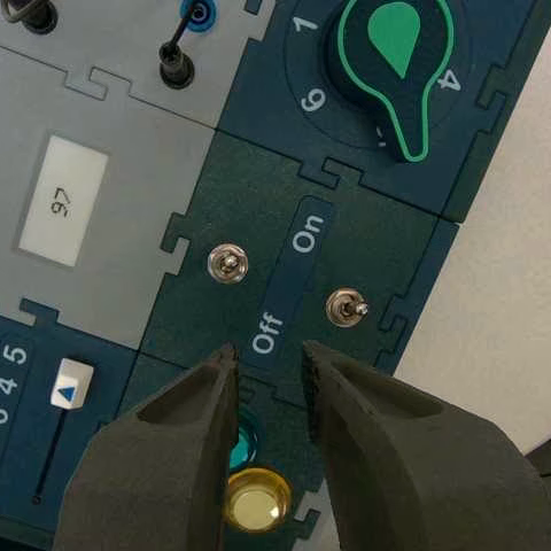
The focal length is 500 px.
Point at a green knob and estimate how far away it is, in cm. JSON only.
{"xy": [394, 57], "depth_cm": 17.8}
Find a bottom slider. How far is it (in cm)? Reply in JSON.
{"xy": [72, 382], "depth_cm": 20.0}
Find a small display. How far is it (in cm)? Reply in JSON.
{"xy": [62, 204], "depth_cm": 20.1}
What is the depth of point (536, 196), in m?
0.30
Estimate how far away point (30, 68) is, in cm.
19.0
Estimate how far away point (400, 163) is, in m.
0.19
